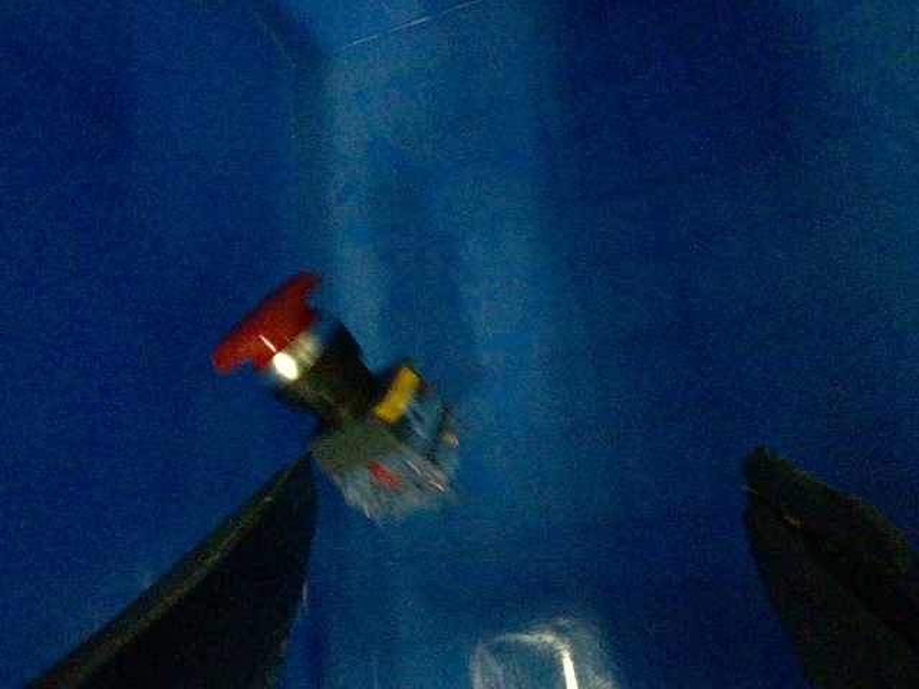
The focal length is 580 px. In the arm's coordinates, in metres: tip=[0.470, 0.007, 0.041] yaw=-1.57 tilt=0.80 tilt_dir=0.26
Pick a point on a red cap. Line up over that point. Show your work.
Red cap: at (282, 316)
Where the gripper would land: (586, 490)
Error right in the picture ≈ -0.074 m
Error up in the picture ≈ 0.049 m
Picture right, in the arm's axes = (cos(yaw), sin(yaw)) = (cos(-1.57), sin(-1.57)) = (0.001, -1.000)
Picture up, in the arm's axes = (-sin(yaw), cos(yaw)) = (1.000, 0.001)
Move = error right × picture right + error up × picture up = -0.074 × (0.001, -1.000) + 0.049 × (1.000, 0.001) = (0.049, 0.074) m
Goal = tip + move = (0.470, 0.007) + (0.049, 0.074) = (0.519, 0.081) m
Distance to move = √(0.049² + 0.074²) = 0.089 m
Lined up already (within 0.02 m)? 0.089 ≥ 0.02, so no
